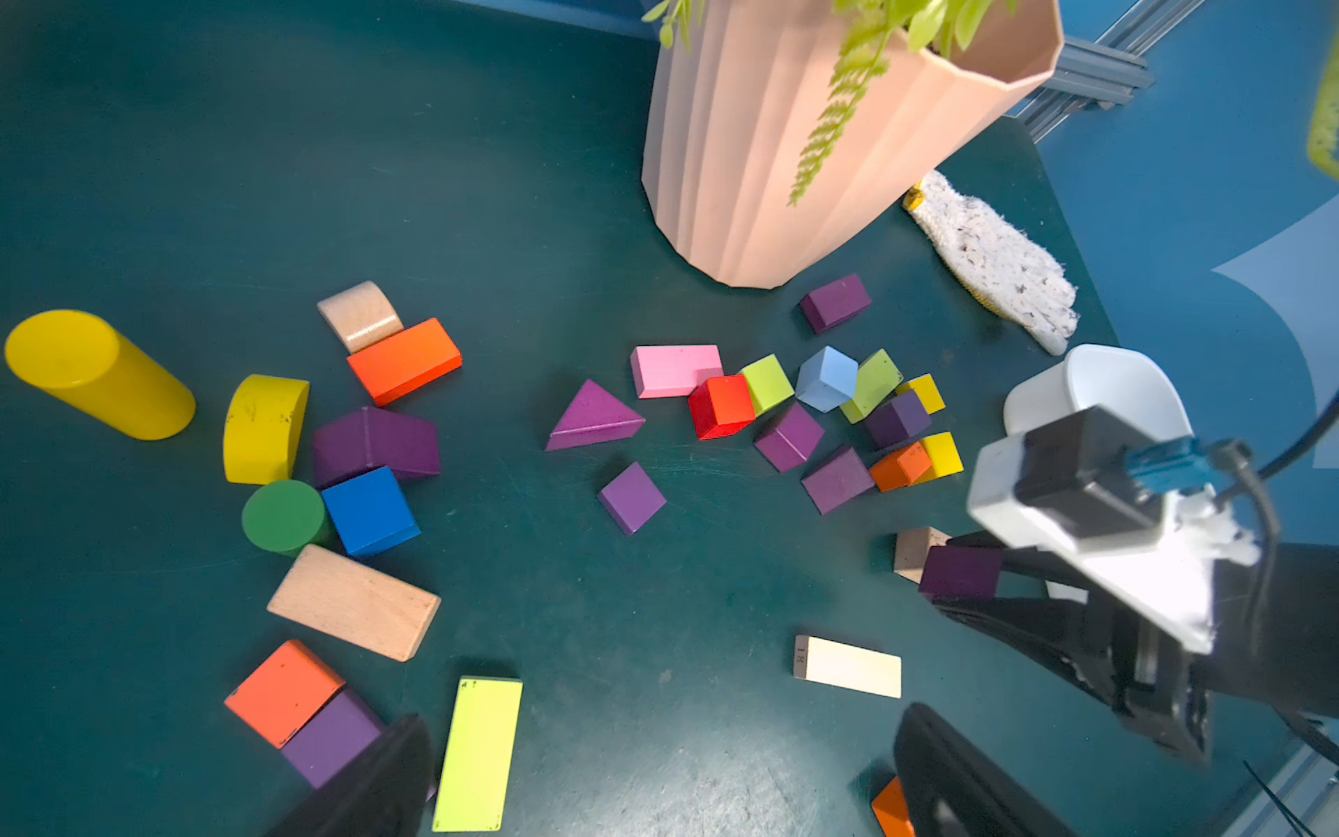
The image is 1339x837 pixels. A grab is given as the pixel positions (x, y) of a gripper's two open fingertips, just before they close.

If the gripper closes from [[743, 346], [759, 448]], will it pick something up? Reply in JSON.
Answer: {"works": false, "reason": "blocked"}

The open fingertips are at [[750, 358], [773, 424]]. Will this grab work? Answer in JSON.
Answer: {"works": false, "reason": "blocked"}

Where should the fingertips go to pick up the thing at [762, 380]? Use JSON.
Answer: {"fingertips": [[722, 342], [734, 455]]}

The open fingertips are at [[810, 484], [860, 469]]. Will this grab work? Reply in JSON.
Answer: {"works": false, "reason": "slips"}

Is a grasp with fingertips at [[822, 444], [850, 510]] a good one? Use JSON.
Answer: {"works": true}

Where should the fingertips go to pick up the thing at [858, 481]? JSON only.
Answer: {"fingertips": [[821, 423], [848, 534]]}

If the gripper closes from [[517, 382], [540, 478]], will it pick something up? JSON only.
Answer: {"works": false, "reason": "slips"}

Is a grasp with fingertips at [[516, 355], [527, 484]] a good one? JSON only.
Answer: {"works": false, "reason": "slips"}

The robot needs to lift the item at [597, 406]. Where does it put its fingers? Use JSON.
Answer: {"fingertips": [[578, 376], [596, 460]]}

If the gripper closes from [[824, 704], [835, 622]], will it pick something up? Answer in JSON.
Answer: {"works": true}

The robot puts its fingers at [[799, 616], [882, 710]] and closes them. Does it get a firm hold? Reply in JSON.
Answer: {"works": false, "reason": "slips"}

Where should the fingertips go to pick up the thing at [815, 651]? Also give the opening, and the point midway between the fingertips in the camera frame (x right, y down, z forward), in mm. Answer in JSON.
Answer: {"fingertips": [[840, 706], [845, 627]], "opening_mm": 45, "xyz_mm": [120, 130, 309]}

